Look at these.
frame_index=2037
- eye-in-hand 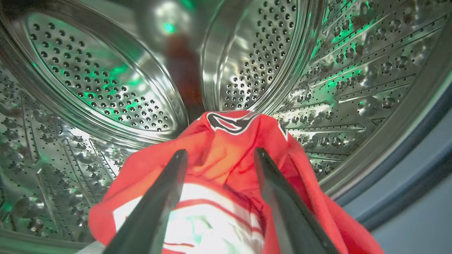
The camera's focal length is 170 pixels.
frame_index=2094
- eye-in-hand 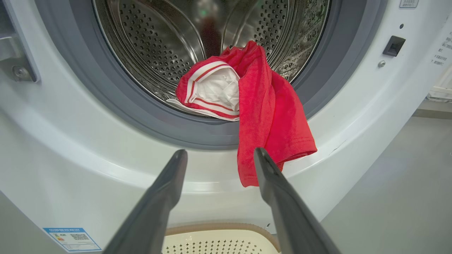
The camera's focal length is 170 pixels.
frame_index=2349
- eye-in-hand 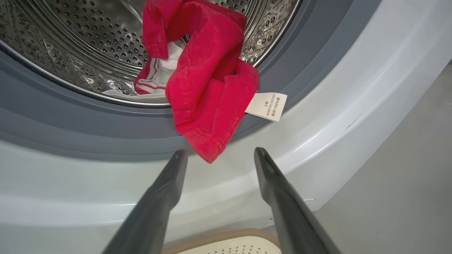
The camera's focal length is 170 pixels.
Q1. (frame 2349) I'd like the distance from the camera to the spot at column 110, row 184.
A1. approx. 14.2 cm

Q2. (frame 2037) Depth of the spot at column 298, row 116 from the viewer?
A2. approx. 27.6 cm

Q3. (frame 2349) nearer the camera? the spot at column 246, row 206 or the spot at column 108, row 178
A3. the spot at column 108, row 178

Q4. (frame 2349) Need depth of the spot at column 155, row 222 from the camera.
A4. approx. 6.4 cm

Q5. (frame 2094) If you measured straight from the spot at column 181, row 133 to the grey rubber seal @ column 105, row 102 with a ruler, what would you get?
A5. approx. 8.1 cm

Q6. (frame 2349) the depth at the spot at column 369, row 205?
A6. approx. 38.3 cm

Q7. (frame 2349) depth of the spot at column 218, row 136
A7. approx. 12.2 cm

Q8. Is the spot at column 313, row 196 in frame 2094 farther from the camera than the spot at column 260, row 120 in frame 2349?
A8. yep

